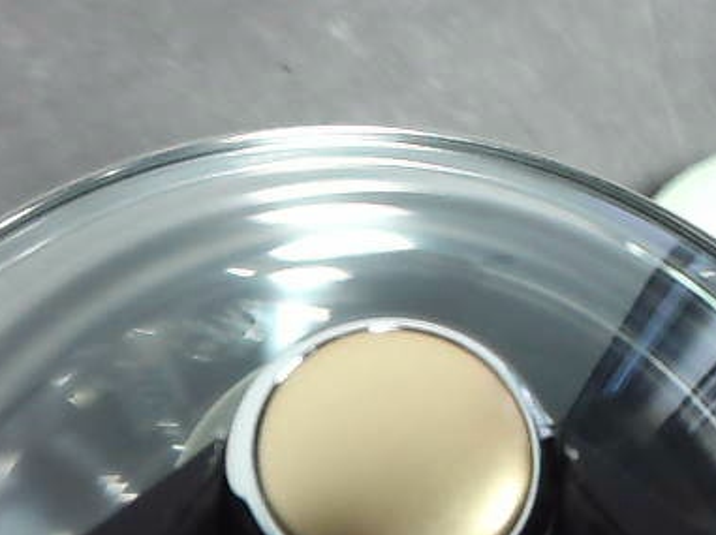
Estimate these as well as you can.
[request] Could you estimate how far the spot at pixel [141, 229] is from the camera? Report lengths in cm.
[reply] 19.5 centimeters
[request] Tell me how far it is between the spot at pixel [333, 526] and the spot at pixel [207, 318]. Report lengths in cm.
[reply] 10.3 centimeters
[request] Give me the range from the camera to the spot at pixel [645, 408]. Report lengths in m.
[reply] 0.179 meters
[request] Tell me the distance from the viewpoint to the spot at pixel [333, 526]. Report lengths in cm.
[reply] 9.9 centimeters
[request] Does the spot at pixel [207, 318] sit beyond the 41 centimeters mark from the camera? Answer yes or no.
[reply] No
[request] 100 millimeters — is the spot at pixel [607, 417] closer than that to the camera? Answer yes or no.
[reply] No
